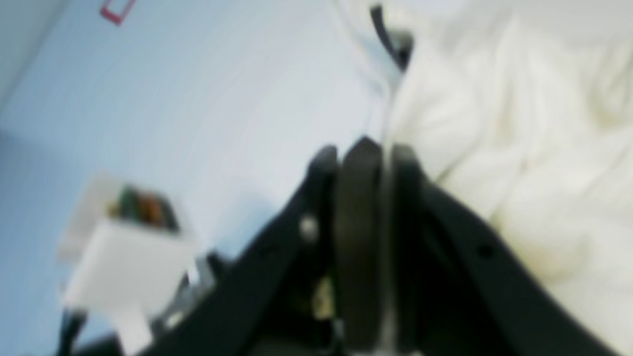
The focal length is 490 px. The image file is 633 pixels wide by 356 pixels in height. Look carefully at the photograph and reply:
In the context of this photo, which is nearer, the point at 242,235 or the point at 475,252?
the point at 475,252

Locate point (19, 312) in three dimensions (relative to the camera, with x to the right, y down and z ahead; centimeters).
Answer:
(-30.0, 13.9, 53.3)

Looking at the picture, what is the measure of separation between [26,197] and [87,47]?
21.4cm

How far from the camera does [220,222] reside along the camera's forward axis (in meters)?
0.380

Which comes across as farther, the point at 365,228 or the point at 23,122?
the point at 23,122

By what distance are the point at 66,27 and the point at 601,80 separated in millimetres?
786

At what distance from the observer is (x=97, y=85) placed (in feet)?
2.088

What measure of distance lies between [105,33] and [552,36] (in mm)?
594

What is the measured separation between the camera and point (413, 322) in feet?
0.323

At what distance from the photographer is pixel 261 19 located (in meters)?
0.457

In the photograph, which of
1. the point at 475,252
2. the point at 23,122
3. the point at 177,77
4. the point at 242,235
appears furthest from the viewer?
the point at 23,122

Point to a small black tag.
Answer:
[385,37]

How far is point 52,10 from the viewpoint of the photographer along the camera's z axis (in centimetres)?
84.4

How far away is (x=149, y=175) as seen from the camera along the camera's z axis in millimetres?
475

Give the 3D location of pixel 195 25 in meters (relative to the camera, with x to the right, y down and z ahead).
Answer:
(-0.122, -0.156, 0.534)

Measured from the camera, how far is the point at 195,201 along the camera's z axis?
41.2 cm

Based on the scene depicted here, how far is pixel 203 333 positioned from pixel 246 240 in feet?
0.946

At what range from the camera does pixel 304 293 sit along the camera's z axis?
8.8 centimetres
